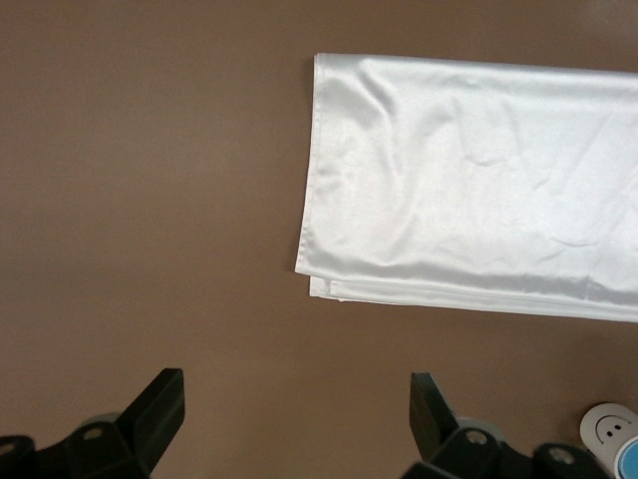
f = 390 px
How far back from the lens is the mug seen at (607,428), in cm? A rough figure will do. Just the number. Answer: 56
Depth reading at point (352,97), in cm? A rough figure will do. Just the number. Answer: 54
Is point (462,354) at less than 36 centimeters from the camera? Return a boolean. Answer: False
